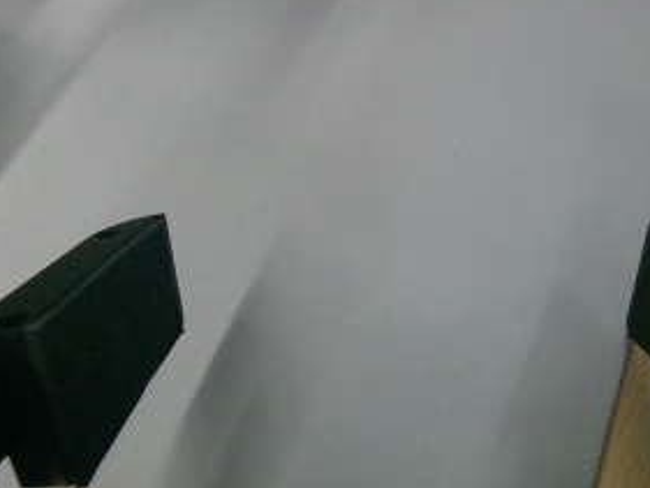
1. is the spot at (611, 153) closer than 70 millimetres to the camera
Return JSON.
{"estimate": false}
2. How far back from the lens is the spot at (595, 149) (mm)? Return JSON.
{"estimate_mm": 120}
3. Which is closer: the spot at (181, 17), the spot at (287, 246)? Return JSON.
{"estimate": "spot at (287, 246)"}
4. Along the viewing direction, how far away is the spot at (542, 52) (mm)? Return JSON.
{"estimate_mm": 136}
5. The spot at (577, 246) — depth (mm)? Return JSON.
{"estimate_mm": 111}
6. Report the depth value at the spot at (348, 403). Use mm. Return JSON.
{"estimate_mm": 106}
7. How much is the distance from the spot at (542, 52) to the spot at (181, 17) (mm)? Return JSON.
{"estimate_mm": 112}
